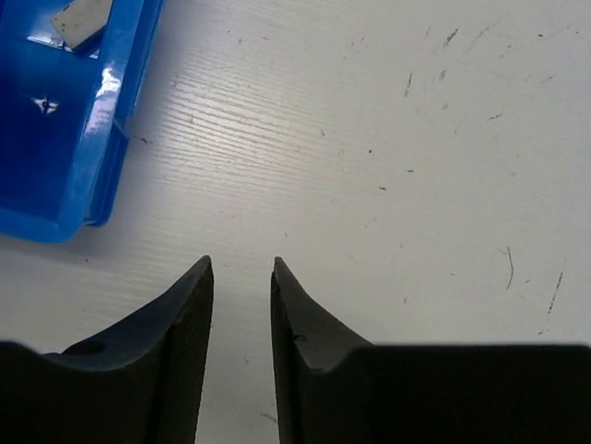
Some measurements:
left or right of the jaws: the pale eraser block located at (85, 16)
[A] right
[B] left
-> B
The blue tray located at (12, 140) within 78 mm of the fingers' ends?
[A] Yes
[B] No
-> B
How much more must the gripper move forward for its fingers to be level with the pale eraser block located at (85, 16)?
[A] 98 mm
[B] 60 mm
[C] 161 mm
-> C
